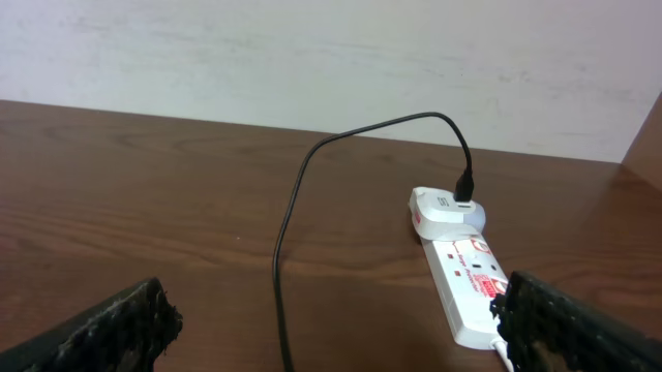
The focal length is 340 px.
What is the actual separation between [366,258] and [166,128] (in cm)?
42.0

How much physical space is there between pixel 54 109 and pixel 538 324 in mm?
769

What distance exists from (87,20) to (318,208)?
0.483 metres

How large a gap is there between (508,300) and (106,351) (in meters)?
0.096

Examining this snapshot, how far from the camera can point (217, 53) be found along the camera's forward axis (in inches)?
21.65

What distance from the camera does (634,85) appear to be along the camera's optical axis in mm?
563

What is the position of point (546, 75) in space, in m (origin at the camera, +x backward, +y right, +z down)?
(-0.558, 0.367, -0.182)

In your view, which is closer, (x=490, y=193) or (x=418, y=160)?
(x=490, y=193)

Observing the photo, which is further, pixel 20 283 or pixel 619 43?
pixel 619 43

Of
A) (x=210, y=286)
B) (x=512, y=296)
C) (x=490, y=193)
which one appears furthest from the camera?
(x=490, y=193)

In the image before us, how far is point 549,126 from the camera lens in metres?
0.603

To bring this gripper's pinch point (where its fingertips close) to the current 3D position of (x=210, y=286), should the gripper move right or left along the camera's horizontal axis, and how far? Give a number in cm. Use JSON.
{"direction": "left", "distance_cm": 10.3}

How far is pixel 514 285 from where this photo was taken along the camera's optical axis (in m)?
0.085

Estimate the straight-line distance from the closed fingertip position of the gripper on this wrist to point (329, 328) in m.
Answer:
0.193

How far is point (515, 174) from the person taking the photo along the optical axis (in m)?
0.555

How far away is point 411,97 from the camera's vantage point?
581 mm

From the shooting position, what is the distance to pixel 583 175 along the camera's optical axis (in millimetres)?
577

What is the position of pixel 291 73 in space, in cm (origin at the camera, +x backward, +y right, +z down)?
(-56.4, -6.2, -18.6)

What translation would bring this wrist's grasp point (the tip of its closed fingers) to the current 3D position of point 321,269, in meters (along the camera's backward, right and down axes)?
(-0.232, -0.006, 0.048)

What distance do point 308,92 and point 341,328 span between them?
416mm

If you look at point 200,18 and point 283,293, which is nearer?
point 283,293

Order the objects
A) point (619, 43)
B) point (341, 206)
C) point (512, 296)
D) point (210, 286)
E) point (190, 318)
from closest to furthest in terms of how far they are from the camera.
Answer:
point (512, 296), point (190, 318), point (210, 286), point (341, 206), point (619, 43)

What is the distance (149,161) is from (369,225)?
0.320 meters

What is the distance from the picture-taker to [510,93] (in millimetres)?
574

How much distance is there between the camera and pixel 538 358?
72 mm

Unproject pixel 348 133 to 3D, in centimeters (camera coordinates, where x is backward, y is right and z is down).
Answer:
(-51.5, 3.1, -7.8)

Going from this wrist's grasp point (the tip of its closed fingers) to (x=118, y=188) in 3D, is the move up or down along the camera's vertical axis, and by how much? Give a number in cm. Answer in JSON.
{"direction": "up", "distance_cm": 3.0}
